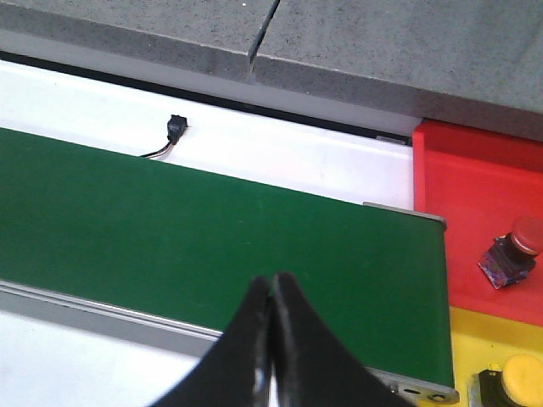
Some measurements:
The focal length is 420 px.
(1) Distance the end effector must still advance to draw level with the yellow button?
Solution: Roughly 14.3 cm.
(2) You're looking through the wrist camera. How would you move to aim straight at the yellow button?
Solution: 17.9 cm right and 15.4 cm down.
